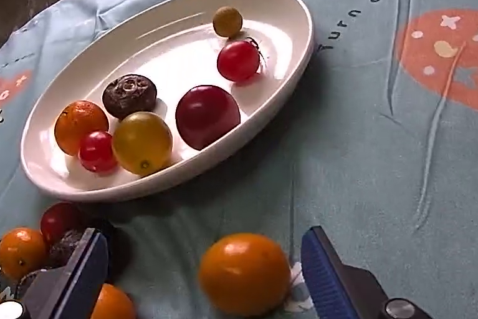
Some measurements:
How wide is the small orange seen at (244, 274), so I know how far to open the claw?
around 38 mm
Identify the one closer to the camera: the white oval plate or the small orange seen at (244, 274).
the small orange
